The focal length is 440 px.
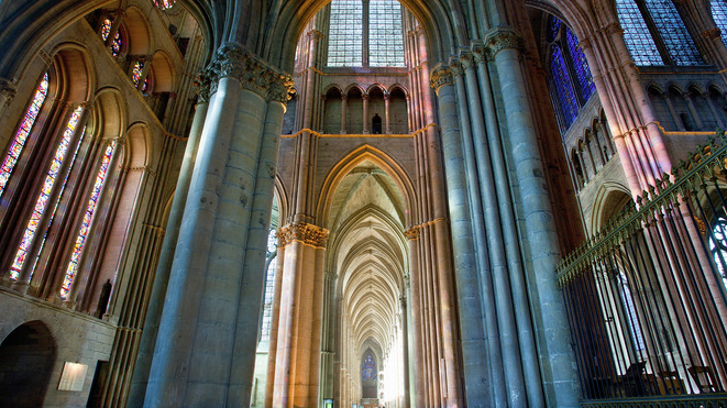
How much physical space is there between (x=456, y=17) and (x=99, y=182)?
44.4 feet

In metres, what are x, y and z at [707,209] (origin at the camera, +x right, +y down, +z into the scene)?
(14.34, 0.23, 17.89)

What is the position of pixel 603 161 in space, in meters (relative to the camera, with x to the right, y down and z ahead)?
(10.29, -1.84, 18.54)

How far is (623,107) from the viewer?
47.1 feet

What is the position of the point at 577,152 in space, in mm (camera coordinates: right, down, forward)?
(10276, -2472, 20723)

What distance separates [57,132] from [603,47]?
1780cm

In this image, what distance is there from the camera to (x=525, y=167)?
667 centimetres

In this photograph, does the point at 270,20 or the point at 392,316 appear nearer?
the point at 270,20

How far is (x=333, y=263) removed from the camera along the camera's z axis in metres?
22.0

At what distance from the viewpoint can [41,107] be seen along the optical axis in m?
13.1

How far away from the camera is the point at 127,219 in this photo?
642 inches

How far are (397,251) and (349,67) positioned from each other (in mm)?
11545

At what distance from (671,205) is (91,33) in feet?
52.9

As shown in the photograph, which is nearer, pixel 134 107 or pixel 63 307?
pixel 63 307

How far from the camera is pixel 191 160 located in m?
8.24

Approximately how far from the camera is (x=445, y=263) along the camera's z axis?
14.2 meters

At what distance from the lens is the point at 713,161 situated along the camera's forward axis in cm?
330

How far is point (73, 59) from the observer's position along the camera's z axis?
45.1ft

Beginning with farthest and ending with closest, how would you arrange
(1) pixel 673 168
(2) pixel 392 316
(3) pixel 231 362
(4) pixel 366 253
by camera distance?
(2) pixel 392 316, (4) pixel 366 253, (3) pixel 231 362, (1) pixel 673 168

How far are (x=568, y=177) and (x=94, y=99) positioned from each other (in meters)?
14.1

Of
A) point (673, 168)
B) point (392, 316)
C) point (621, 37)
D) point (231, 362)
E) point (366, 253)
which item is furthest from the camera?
point (392, 316)

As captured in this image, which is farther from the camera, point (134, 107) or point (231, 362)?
point (134, 107)

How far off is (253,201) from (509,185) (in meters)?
4.28
